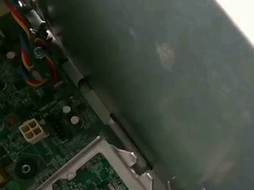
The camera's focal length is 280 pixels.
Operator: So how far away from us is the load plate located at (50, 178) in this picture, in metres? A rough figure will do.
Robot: 0.16
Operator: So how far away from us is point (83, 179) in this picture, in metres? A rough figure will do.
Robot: 0.16
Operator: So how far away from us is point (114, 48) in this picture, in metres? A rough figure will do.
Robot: 0.10
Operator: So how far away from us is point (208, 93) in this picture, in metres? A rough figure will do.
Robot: 0.06
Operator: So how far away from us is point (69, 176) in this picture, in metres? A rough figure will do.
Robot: 0.16
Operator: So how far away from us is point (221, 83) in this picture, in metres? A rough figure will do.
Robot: 0.05
